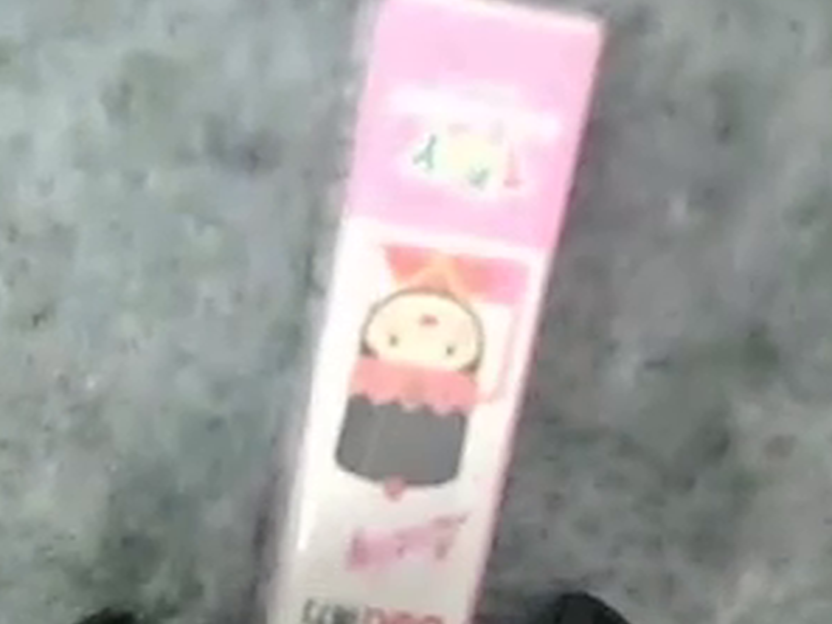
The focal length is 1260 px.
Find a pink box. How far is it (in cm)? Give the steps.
Pixel: (476, 102)
Edges: (314, 354), (521, 395)
Apparent span = √((521 − 314)² + (395 − 354)²) = 211 px
Actual span ≈ 1.8 cm
Distance from the camera = focal length × actual span / apparent span = 1260 × 1.8 / 211 = 10.7 cm
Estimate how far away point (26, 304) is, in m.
0.111
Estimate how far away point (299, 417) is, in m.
0.114
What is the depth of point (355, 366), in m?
0.108
